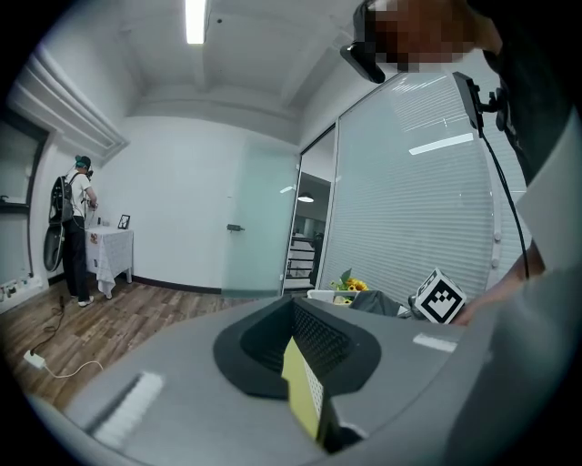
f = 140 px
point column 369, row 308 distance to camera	1 ft.
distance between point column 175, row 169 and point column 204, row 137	2 ft.
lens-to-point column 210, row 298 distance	6 ft.
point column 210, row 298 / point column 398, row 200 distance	8 ft.
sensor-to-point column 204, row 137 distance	5 ft.
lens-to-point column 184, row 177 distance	5 ft.
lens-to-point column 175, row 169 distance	5 ft.
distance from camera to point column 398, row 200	2 ft.
